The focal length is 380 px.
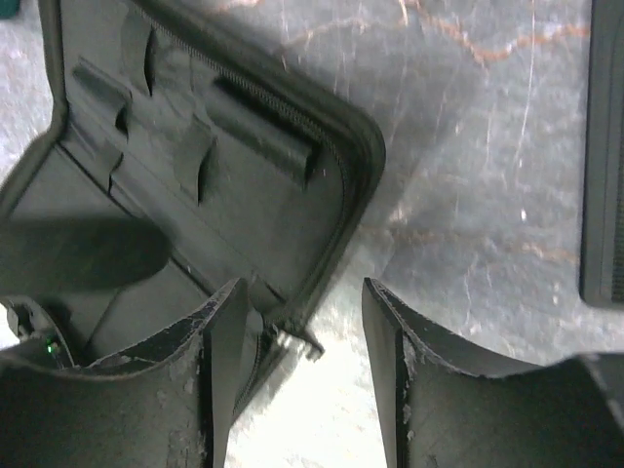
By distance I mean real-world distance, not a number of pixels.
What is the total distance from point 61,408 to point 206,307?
0.07 metres

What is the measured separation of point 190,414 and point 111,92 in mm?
192

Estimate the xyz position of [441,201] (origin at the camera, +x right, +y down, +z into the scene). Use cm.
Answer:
(4.7, -1.2, 13.6)

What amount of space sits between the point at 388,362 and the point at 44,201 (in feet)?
0.84

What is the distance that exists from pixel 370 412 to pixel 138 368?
130 mm

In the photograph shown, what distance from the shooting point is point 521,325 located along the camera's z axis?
0.423 feet

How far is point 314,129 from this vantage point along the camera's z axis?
0.13 metres

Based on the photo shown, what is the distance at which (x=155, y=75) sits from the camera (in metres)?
0.18

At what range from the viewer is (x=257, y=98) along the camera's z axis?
0.14 m

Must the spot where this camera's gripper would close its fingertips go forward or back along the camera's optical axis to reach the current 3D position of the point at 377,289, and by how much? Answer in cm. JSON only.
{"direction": "back", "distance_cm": 1.8}

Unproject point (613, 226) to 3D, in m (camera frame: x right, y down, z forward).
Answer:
(0.087, -0.002, 0.108)

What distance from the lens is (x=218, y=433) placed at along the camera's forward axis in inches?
3.80

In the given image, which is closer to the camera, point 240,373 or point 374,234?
point 374,234

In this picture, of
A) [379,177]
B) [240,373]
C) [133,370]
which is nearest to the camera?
[133,370]

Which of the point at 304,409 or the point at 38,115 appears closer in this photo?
the point at 304,409

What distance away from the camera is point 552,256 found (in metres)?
0.12

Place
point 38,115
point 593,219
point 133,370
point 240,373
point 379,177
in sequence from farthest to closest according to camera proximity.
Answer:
point 38,115 > point 240,373 > point 379,177 > point 593,219 > point 133,370

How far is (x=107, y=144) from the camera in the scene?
8.77 inches

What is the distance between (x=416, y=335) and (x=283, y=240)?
0.280 feet

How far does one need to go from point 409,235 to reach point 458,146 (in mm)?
36

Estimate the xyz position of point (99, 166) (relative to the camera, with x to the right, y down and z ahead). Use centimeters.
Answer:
(-12.8, -4.2, 23.1)

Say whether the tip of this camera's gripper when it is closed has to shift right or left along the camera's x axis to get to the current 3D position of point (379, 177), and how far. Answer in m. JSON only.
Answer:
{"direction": "right", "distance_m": 0.028}

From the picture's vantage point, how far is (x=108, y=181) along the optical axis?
22.9cm

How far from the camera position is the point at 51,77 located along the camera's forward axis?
0.768ft

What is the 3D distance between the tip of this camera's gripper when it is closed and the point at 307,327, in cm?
3.9

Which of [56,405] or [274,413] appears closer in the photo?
[56,405]

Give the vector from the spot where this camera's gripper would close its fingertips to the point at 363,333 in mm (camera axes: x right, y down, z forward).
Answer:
(25, 22, 16)
